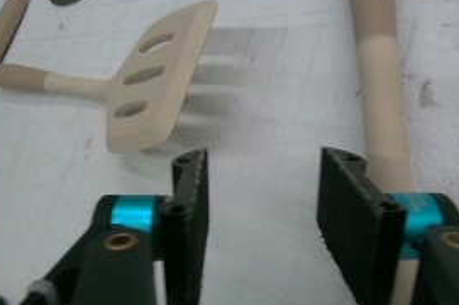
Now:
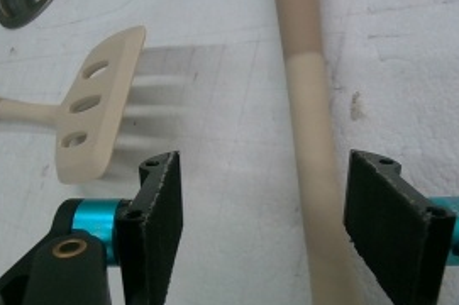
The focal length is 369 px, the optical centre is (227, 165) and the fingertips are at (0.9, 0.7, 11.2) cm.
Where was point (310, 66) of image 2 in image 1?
[381, 51]
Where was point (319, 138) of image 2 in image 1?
[387, 122]
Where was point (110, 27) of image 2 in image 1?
[166, 7]
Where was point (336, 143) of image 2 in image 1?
[403, 129]
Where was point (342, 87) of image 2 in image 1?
[412, 74]
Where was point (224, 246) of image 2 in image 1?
[276, 225]
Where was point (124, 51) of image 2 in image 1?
[193, 23]
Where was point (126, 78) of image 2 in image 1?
[195, 49]
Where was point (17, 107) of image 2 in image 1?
[65, 80]
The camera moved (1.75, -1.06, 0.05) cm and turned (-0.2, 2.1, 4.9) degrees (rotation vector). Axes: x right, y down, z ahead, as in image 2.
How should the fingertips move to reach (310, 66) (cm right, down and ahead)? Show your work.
In image 1: (381, 51)
Lens distortion: small
With the camera's turn undone = (381, 51) rotated by (0.2, -2.1, -4.9) degrees = (355, 39)
Disparity in x = 355 - 310 = 45 px
Pixels from centre = 355 - 227 = 128 px
Depth = (focal length * move right - pixels from centre * move ahead) / disparity = (369 * 1.75 - 128 * 0.05) / 45 = (645.75 - 6.4) / 45 = 639.35 / 45 = 14.2 cm
Right of the camera = (x - centre x) * depth / focal length = (310 - 227) * 14.2 / 369 = 3.2 cm
Down from the camera = (y - centre y) * depth / focal length = (66 - 165) * 14.2 / 369 = -3.8 cm
Offset = (right, down, depth) - fingertips = (3.2, -3.8, 14.2) - (0.9, 0.7, 11.2) = (2.3, -4.5, 3.0) cm
Would the fingertips close on that exact spot? no
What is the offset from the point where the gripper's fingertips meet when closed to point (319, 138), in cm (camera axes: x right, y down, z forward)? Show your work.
In image 1: (387, 122)
Lens distortion: small
With the camera's turn undone = (387, 122) rotated by (0.2, -2.1, -4.9) degrees = (367, 109)
Disparity in x = 367 - 319 = 48 px
Pixels from centre = 367 - 227 = 140 px
Depth = (focal length * move right - pixels from centre * move ahead) / disparity = (369 * 1.75 - 140 * 0.05) / 48 = (645.75 - 7) / 48 = 638.75 / 48 = 13.3 cm
Right of the camera = (x - centre x) * depth / focal length = (319 - 227) * 13.3 / 369 = 3.3 cm
Down from the camera = (y - centre y) * depth / focal length = (138 - 165) * 13.3 / 369 = -1.0 cm
Offset = (right, down, depth) - fingertips = (3.3, -1.0, 13.3) - (0.9, 0.7, 11.2) = (2.4, -1.7, 2.1) cm
Would the fingertips close on that exact spot? no
